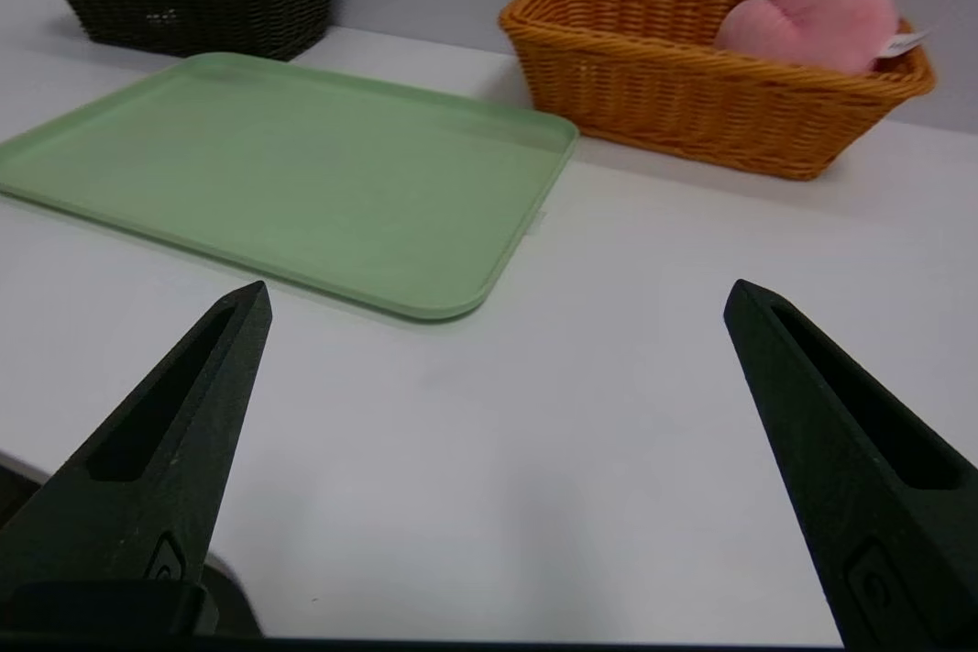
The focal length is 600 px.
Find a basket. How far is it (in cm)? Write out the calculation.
Position in the image: (629, 72)
Opposite edges: (502, 27), (889, 111)
Apparent span = √((889 − 502)² + (111 − 27)²) = 396 px
Real span ≈ 26.0 cm
Depth = focal length × real span / apparent span = 600 × 26.0 / 396 = 39.4 cm
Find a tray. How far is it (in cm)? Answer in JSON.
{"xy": [360, 185], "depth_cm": 41.0}
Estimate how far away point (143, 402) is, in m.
0.084
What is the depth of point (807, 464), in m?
0.090
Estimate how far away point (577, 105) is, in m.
0.468
